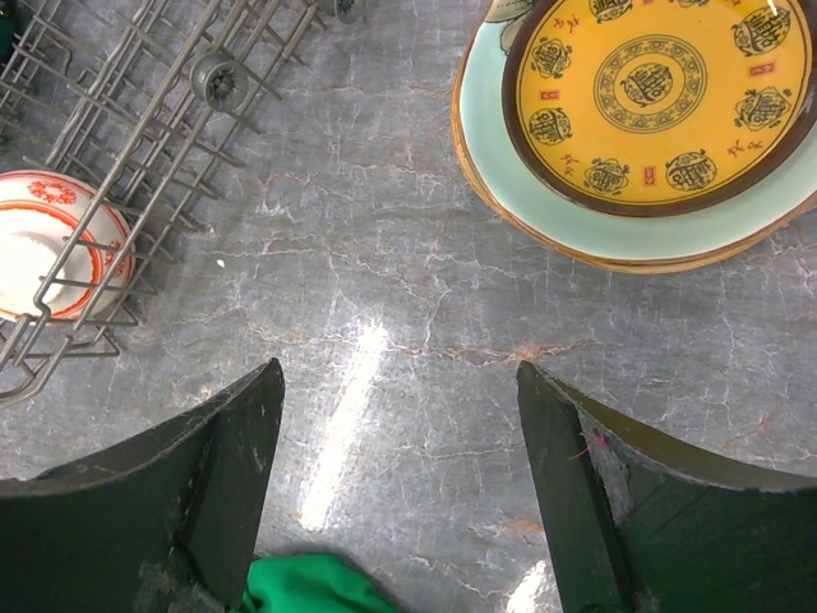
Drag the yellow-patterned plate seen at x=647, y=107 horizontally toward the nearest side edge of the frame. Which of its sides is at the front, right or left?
Right
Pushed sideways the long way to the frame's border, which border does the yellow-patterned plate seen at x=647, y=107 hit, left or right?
Left
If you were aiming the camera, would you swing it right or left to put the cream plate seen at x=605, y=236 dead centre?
Right
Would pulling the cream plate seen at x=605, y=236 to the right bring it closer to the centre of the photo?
No
